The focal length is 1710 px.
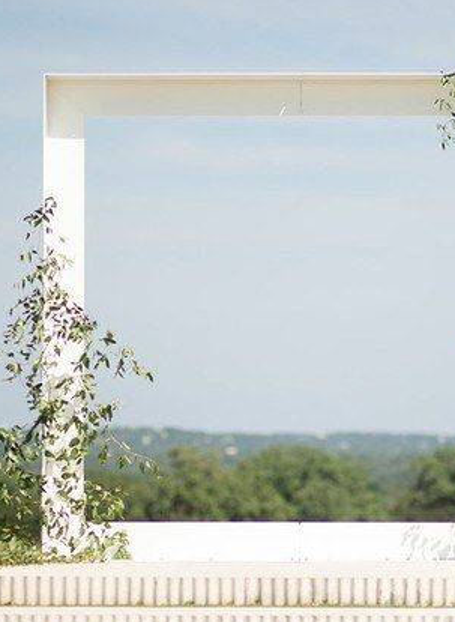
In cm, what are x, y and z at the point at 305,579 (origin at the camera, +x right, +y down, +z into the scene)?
(41, 140, 888)

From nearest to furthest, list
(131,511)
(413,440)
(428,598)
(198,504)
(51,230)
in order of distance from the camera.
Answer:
(428,598)
(51,230)
(131,511)
(198,504)
(413,440)

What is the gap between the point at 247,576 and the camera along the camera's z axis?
902 cm

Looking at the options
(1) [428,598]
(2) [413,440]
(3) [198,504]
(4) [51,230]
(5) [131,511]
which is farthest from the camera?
(2) [413,440]

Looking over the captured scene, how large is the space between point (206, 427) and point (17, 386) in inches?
1212

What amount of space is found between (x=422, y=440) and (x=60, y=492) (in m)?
56.5

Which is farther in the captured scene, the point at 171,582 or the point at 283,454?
the point at 283,454

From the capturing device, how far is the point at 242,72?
34.3ft

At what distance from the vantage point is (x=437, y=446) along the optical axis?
62207 mm

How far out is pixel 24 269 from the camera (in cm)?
1048

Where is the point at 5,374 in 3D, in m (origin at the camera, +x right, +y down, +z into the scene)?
(-1.34, 0.39, 10.34)

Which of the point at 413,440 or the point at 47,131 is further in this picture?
the point at 413,440

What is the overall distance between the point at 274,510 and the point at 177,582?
156ft

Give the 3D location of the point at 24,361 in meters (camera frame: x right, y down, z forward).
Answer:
(-1.21, 0.30, 10.29)

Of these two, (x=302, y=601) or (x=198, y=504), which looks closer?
(x=302, y=601)

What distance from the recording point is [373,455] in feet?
204

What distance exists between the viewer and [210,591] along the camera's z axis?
883 cm

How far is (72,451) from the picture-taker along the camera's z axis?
10.1 metres

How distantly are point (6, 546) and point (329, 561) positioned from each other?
193 centimetres

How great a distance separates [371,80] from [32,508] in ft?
11.0

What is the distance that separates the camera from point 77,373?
34.1ft

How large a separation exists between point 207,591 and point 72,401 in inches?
76.4

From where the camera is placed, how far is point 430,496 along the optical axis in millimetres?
60162
